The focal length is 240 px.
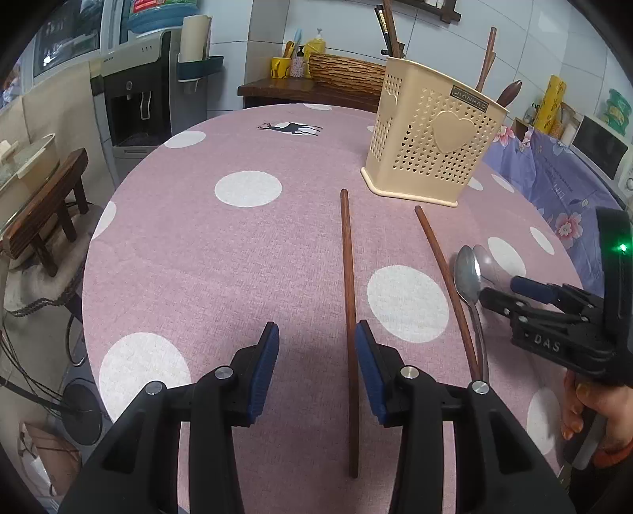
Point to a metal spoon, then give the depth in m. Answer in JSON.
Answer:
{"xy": [469, 285], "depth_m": 0.178}

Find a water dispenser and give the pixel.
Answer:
(139,87)

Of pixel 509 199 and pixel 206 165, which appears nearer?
pixel 206 165

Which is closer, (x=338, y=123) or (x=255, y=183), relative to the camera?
(x=255, y=183)

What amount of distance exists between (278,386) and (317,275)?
84 millimetres

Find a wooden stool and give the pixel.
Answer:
[48, 206]

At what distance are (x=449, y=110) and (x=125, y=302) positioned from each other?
325 mm

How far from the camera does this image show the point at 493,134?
0.630 ft

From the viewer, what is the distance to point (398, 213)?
0.244m

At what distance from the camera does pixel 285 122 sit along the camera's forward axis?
0.383 metres

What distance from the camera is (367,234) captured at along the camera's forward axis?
8.44 inches

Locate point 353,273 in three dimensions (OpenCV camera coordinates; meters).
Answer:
(0.027, 0.006, 0.181)

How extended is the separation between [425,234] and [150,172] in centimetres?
33.3

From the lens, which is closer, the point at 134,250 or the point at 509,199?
the point at 134,250

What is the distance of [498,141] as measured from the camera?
23.11 inches

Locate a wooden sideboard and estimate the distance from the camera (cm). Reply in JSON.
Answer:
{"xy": [309, 89], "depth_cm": 67.1}

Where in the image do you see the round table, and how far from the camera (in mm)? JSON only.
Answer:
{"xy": [237, 245], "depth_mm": 183}

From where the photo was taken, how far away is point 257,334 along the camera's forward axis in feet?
0.461

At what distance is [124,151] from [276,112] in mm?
676

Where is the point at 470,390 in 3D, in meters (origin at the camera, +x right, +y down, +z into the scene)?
(0.051, 0.042, 0.061)

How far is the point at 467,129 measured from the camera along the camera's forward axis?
0.190 m

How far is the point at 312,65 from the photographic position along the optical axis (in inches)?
25.81

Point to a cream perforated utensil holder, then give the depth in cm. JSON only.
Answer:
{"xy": [431, 142], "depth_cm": 20.9}
